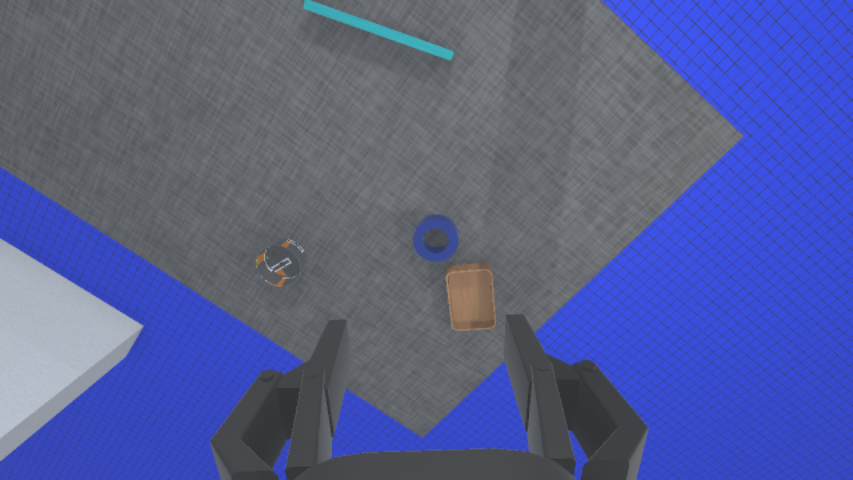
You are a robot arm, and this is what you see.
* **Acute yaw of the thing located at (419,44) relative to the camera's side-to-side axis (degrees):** 18 deg
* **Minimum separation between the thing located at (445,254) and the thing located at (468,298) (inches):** 0.7 inches
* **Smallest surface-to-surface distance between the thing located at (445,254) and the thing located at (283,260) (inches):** 5.6 inches
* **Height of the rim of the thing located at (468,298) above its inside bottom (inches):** 0.6 inches
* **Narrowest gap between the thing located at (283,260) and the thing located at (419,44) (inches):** 10.2 inches
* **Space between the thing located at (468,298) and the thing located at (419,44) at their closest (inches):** 9.4 inches
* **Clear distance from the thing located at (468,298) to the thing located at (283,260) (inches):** 7.1 inches
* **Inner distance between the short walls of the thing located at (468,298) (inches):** 3.2 inches
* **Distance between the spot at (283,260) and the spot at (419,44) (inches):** 12.3 inches
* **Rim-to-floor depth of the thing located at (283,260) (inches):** 0.9 inches
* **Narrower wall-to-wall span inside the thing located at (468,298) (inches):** 2.1 inches
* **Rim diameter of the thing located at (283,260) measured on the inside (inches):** 2.2 inches
